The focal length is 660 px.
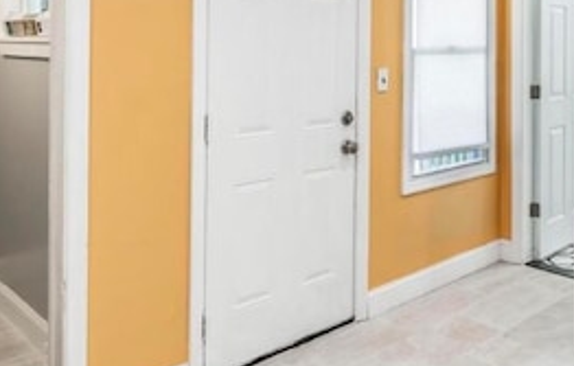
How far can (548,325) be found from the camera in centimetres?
337

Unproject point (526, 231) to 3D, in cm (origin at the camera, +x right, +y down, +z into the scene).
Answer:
(160, 33, 426)

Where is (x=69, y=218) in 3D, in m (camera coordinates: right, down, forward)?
(-0.76, 0.11, 2.63)

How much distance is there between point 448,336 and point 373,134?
1095 millimetres

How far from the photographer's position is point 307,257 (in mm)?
3358

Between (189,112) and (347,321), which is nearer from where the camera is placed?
(189,112)

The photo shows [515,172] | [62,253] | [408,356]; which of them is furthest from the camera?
[515,172]

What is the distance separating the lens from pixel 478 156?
415cm

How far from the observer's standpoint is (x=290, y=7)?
3.07m

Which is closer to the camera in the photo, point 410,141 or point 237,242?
point 237,242

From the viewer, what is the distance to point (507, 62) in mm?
4100

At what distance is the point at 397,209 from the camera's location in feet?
12.2

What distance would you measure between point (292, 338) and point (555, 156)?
2.22 metres

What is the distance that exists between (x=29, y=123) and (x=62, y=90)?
114 cm

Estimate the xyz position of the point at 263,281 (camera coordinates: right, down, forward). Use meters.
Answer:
(-0.08, 0.44, 3.22)

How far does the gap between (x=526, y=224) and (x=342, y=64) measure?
6.00ft

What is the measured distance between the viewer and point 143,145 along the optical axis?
9.06 feet

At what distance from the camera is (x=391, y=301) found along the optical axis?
12.3ft

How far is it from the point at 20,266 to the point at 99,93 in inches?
62.7

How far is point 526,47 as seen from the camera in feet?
13.2

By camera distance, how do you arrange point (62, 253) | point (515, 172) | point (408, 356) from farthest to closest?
1. point (515, 172)
2. point (408, 356)
3. point (62, 253)

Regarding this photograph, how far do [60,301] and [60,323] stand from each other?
0.08 m

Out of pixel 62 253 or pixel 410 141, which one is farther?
pixel 410 141
